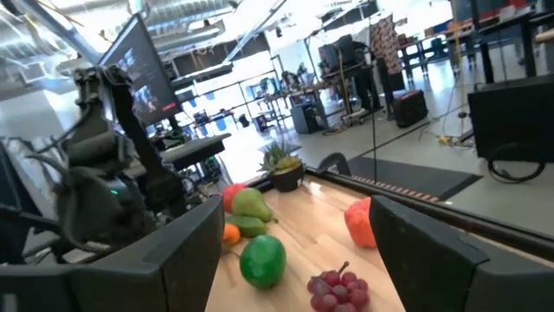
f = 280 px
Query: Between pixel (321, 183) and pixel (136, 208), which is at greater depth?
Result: Pixel (321, 183).
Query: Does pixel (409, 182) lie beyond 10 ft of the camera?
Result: No.
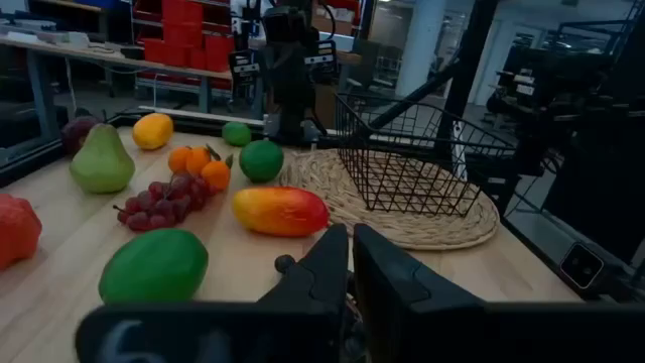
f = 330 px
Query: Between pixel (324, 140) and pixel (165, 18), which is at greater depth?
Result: Pixel (165, 18).
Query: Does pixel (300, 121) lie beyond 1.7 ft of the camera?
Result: Yes.
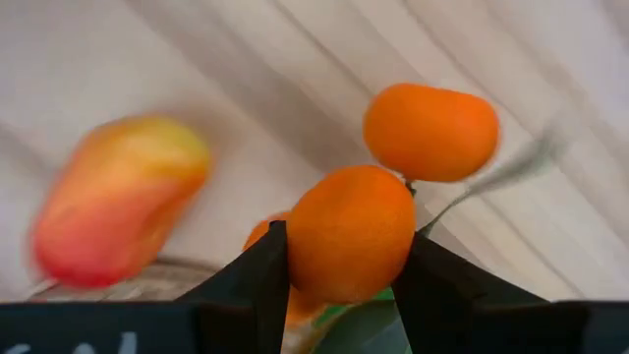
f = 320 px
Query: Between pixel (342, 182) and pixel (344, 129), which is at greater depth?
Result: Pixel (344, 129).
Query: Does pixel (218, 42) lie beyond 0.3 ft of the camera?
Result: Yes.
